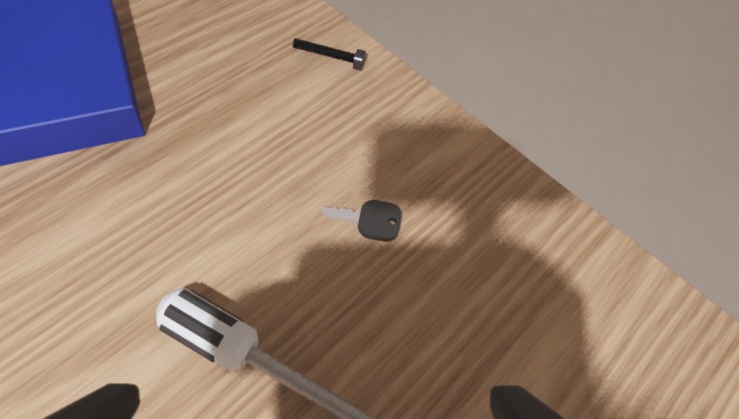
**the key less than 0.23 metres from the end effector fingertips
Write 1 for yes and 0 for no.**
1

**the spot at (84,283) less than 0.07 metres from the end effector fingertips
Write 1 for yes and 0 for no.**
0

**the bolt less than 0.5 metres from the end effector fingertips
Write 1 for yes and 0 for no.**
1

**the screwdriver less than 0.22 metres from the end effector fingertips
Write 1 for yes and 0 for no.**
1

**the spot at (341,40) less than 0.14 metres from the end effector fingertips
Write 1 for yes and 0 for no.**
0

